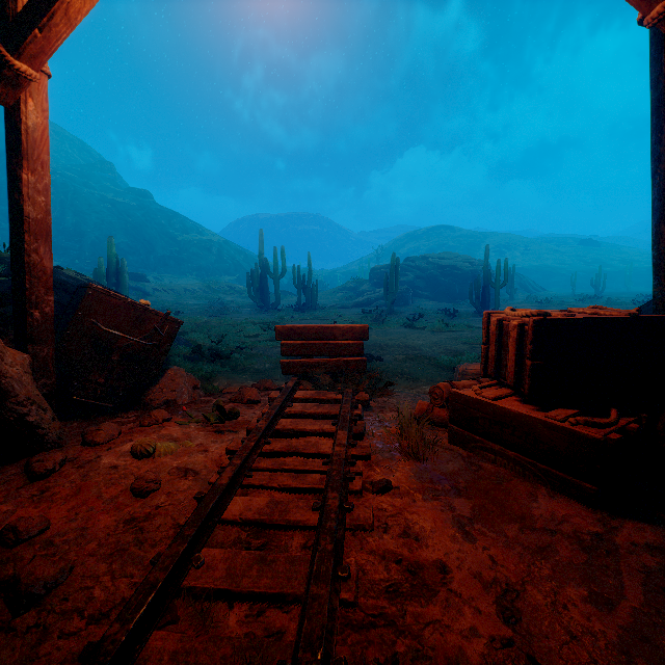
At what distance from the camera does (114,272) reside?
17891mm

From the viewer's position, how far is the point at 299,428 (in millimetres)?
3047

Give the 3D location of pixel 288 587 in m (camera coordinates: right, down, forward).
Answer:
(-0.20, 1.14, 1.48)

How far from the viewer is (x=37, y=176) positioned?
2.91 meters

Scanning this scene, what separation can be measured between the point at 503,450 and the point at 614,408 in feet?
2.45

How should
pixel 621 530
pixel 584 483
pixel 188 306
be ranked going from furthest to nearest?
1. pixel 188 306
2. pixel 584 483
3. pixel 621 530

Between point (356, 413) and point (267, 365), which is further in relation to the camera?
point (267, 365)

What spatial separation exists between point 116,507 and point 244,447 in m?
0.84

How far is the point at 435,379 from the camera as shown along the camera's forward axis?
6.15m

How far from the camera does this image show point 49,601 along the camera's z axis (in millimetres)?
1432

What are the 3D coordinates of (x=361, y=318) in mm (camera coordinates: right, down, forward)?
(1415, -695, 16469)

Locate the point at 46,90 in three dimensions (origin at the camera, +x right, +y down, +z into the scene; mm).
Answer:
(-2502, -2112, 2906)

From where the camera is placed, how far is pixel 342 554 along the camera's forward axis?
1637 mm

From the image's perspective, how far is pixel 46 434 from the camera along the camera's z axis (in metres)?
2.65

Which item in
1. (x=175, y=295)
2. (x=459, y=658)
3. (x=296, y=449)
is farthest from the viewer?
(x=175, y=295)

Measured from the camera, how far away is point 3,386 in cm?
237

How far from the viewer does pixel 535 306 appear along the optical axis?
24.5 meters

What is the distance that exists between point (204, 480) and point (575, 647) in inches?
82.8

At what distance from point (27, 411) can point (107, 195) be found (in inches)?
2560

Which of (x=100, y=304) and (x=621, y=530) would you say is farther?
(x=100, y=304)

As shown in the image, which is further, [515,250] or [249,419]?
[515,250]

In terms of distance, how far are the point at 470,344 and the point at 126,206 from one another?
2339 inches

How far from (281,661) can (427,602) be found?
2.14 feet
